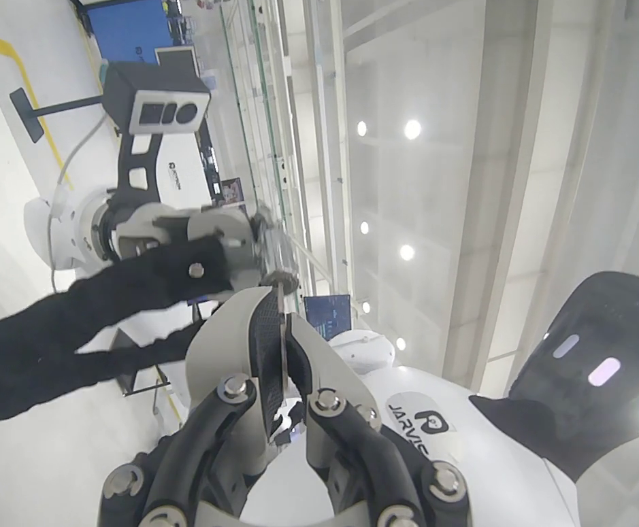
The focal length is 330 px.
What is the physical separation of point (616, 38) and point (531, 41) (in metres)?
0.796

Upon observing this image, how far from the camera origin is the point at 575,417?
1.275ft

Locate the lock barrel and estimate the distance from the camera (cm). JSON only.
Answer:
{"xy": [277, 256], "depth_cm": 17.9}

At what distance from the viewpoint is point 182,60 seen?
2116 mm

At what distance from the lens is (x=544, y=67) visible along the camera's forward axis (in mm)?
3589

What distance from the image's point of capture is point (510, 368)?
16.138ft

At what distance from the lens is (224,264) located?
0.592ft

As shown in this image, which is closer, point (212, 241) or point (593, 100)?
point (212, 241)

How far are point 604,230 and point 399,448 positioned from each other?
16.228 feet

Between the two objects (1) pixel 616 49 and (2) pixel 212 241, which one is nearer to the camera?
(2) pixel 212 241

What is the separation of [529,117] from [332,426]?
4.596m

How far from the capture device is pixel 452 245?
4.530 m

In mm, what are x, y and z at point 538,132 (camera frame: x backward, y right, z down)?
(-3748, 2275, -1363)

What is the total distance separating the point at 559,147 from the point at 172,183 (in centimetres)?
433.0

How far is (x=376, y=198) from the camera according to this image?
17.297 ft

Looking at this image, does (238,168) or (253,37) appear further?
(238,168)

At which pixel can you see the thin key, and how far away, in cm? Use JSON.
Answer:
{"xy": [283, 349], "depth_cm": 11.5}

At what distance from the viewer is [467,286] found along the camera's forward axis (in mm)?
4617

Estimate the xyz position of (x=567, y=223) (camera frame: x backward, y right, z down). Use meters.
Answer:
(-4.130, 2.917, -0.470)
